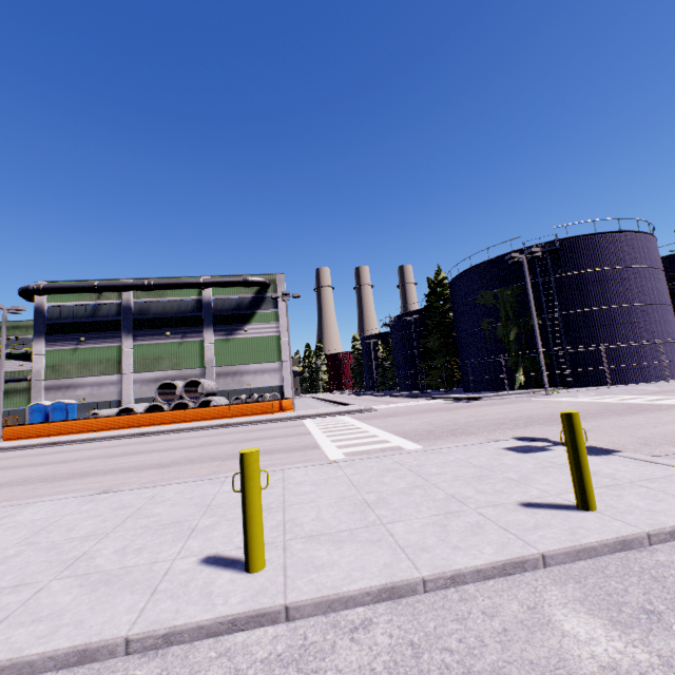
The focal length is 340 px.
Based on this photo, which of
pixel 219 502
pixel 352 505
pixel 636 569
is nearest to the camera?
pixel 636 569

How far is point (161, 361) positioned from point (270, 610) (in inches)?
1449

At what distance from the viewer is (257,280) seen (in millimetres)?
36438

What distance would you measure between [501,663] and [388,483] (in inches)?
148

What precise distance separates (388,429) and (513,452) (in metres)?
7.41

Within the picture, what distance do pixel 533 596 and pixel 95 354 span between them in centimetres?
4081

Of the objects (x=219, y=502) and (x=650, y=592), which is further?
(x=219, y=502)

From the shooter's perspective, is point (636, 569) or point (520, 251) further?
point (520, 251)

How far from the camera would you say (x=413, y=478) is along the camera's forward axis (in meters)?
6.18

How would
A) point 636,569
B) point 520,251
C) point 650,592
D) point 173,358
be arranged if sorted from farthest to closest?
point 173,358 → point 520,251 → point 636,569 → point 650,592

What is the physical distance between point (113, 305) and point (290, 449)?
32879mm

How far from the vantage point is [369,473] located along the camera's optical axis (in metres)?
6.82

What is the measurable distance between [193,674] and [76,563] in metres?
2.62

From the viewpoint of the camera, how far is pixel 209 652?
2.62 meters

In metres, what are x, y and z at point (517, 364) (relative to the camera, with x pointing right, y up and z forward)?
(15.53, -2.32, 29.16)

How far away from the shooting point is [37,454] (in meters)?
17.4

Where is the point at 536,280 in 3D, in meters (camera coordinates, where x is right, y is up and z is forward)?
(16.83, 4.86, 28.56)

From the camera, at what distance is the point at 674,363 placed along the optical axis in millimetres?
26656

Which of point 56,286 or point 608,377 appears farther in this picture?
point 56,286

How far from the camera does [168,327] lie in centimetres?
3572

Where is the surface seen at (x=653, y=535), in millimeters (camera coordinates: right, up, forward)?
(3318, -2077, 3545)

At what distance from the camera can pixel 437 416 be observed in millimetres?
17781

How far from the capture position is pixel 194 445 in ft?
49.6
